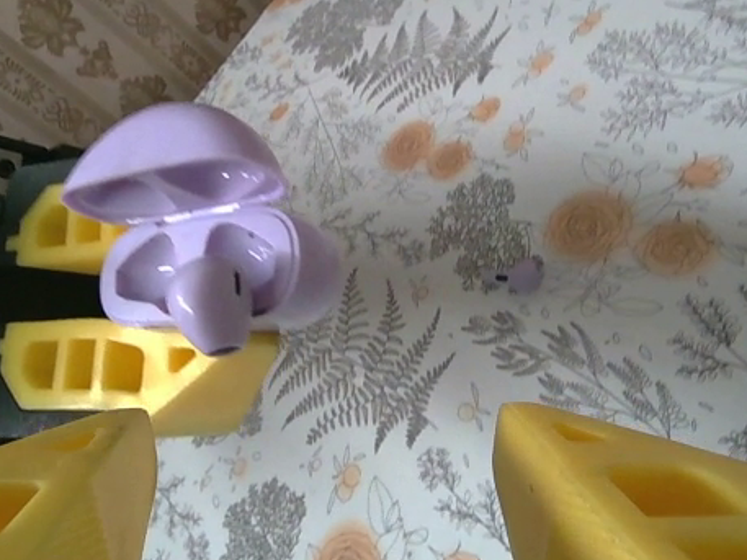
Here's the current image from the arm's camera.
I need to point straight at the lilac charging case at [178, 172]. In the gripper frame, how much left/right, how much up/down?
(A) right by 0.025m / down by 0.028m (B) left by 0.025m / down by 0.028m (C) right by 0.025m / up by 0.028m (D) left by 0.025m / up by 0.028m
D
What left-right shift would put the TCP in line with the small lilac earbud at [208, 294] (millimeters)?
Left by 19mm.
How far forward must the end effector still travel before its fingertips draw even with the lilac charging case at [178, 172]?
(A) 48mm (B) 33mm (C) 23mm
B
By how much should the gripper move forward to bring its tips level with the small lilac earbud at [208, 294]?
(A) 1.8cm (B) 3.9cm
A
